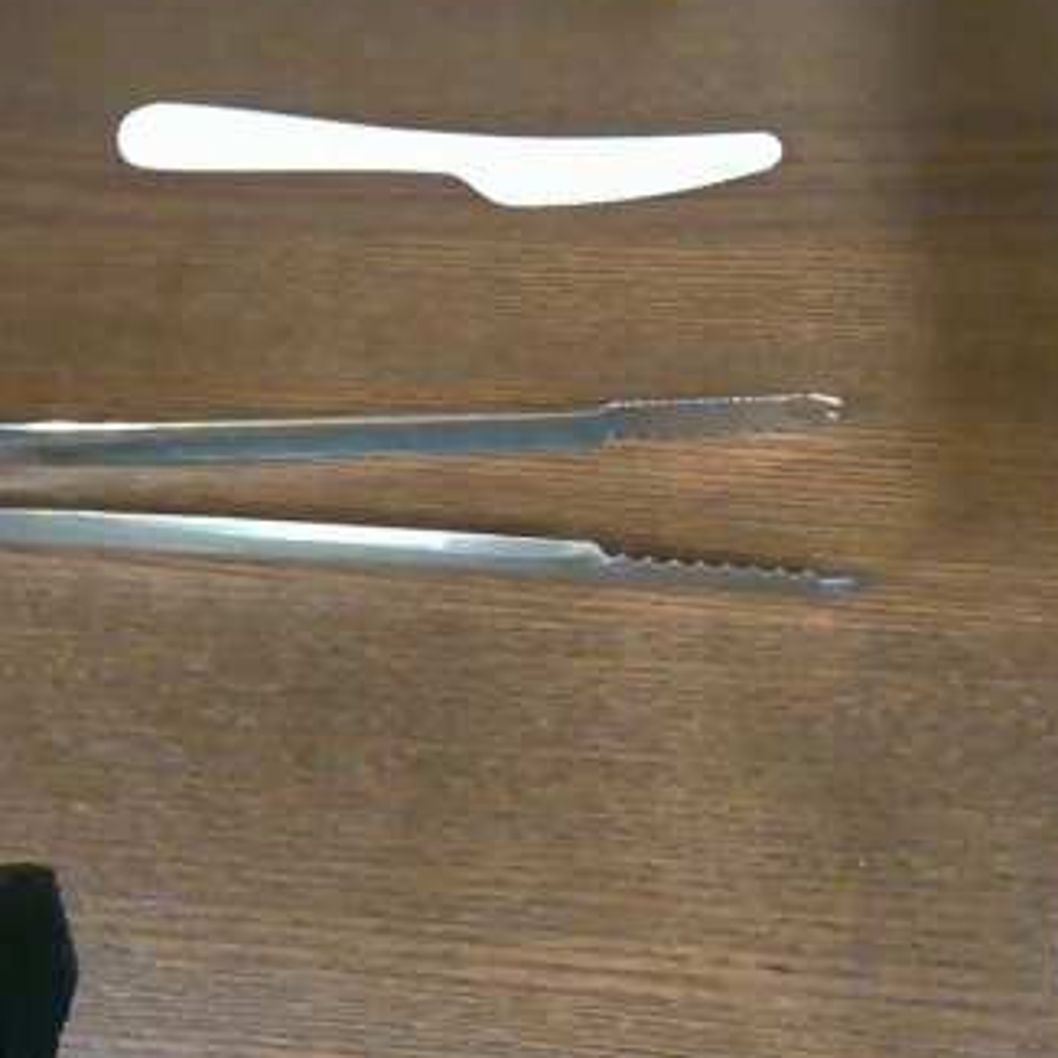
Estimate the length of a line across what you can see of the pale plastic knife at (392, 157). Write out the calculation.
Physical size ≈ 16.9 cm
Opposite edges: (118, 142), (739, 176)
Apparent size = sqrt((739 - 118)^2 + (176 - 142)^2) = 622 px
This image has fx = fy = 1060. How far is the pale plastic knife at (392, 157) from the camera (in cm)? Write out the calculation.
Depth = focal length * physical size / apparent size = 1060 * 16.9 / 622 = 28.8 cm
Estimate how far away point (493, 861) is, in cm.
19.2
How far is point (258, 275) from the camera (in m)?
0.261
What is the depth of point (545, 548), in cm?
21.8
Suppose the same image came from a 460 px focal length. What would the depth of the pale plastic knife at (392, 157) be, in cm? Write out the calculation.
Depth = focal length * physical size / apparent size = 460 * 16.9 / 622 = 12.5 cm
